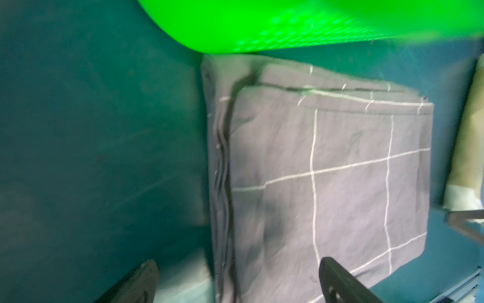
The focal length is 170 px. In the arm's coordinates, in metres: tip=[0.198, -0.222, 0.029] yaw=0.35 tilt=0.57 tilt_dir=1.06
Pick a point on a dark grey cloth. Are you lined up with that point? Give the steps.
Dark grey cloth: at (320, 179)
Where the gripper would land: (236, 246)
Error right in the image: about 0.066 m
Error up in the image: about 0.030 m
Image right, in the arm's axes = (cos(yaw), sin(yaw)) = (cos(0.35), sin(0.35)) = (0.939, 0.343)
Image up, in the arm's axes = (-sin(yaw), cos(yaw)) = (-0.343, 0.939)
Move = error right * image right + error up * image up = 0.066 * (0.939, 0.343) + 0.030 * (-0.343, 0.939) = (0.052, 0.051) m
New position = tip + move = (0.198, -0.222) + (0.052, 0.051) = (0.250, -0.171) m
Distance to move = sqrt(0.052^2 + 0.051^2) = 0.073 m
Lined up (within 0.02 m)? 0.073 >= 0.02, so no
